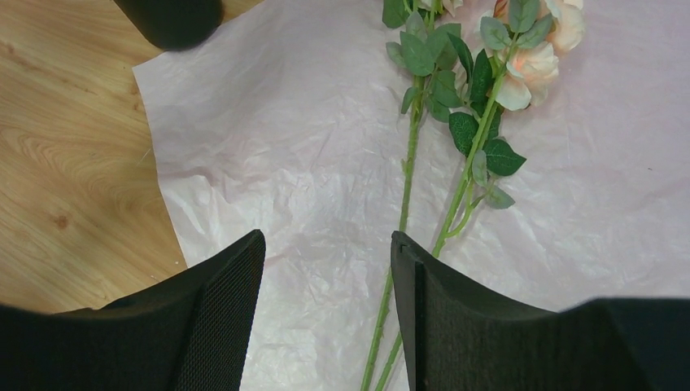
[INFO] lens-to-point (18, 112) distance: 411 millimetres
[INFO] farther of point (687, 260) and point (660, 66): point (660, 66)
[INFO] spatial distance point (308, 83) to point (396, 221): 165 millimetres
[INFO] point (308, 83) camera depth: 352 millimetres
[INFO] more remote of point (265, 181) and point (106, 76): point (106, 76)
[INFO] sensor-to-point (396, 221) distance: 297 millimetres
